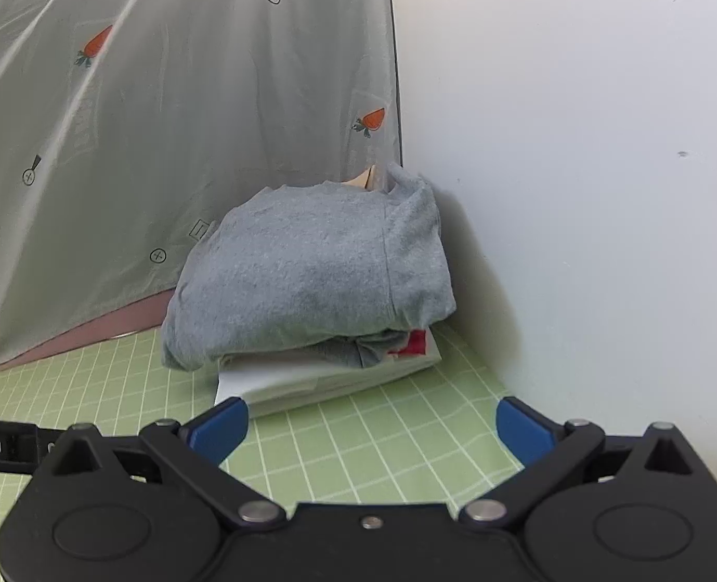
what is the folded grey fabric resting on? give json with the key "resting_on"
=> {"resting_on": "a flat white item with a bit of red on it"}
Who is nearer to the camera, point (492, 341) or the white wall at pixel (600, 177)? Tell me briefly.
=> Closer: the white wall at pixel (600, 177)
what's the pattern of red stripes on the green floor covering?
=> the lines on the green surface are white and form a grid, they aren't red stripes.
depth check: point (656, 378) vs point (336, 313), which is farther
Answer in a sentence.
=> I'd go with point (336, 313).
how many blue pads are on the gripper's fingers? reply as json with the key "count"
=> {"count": 2}
